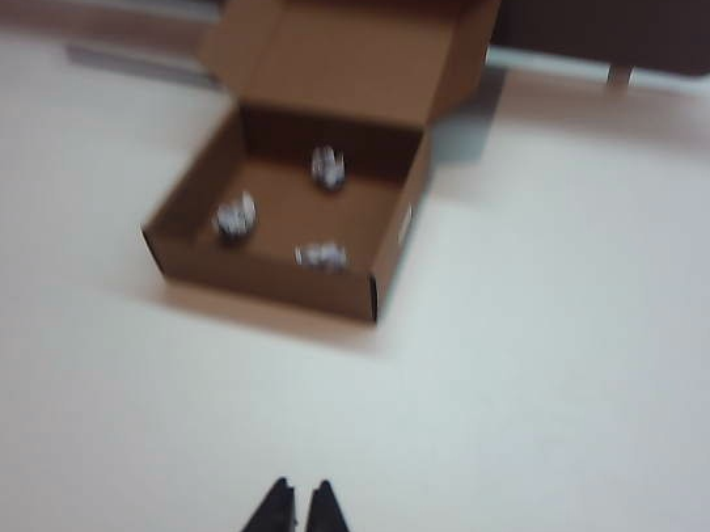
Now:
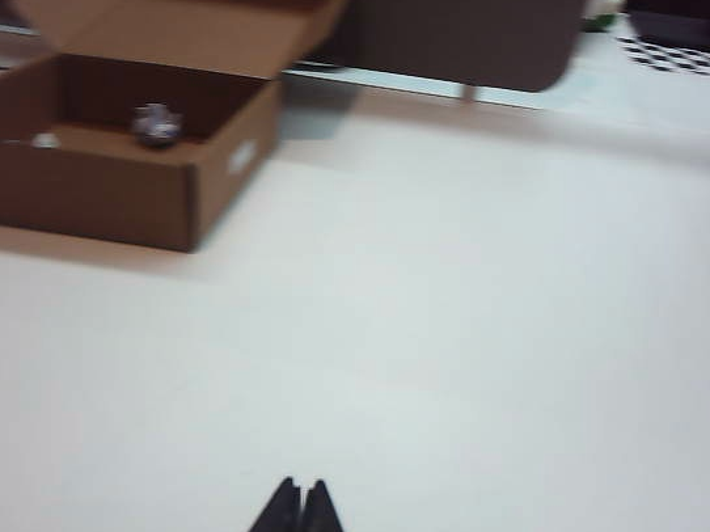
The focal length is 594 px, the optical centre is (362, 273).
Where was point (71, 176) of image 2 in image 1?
[283, 274]
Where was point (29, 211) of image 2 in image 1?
[251, 290]
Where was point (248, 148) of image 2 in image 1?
[410, 208]
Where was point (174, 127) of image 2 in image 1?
[342, 168]
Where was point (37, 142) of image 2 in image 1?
[234, 188]
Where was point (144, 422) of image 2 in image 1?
[363, 497]
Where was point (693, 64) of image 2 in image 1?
out of view
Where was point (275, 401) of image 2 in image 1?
[450, 482]
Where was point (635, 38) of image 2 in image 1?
out of view
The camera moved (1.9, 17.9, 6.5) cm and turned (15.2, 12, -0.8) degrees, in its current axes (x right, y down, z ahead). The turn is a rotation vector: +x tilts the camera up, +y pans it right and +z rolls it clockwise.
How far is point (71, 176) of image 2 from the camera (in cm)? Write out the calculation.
Match in image 1: (283, 274)
Lens distortion: small
Corrected for the turn = (283, 274) rotated by (-15.2, -12, 0.8) degrees = (143, 438)
Shift in y = 438 − 176 = 262 px
Pixels from centre = 438 − 273 = 165 px
Depth = (focal length × move down − pixels from centre × move ahead) ÷ shift = (594 × 17.9 − 165 × 6.5) ÷ 262 = (10632.6 − 1072.5) ÷ 262 = 9560.1 ÷ 262 = 36.5 cm
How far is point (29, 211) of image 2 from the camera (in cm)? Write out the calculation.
Match in image 1: (251, 290)
Lens distortion: small
Corrected for the turn = (251, 290) rotated by (-15.2, -12, 0.8) degrees = (104, 457)
Shift in y = 457 − 211 = 246 px
Pixels from centre = 457 − 273 = 184 px
Depth = (focal length × move down − pixels from centre × move ahead) ÷ shift = (594 × 17.9 − 184 × 6.5) ÷ 246 = (10632.6 − 1196) ÷ 246 = 9436.6 ÷ 246 = 38.4 cm
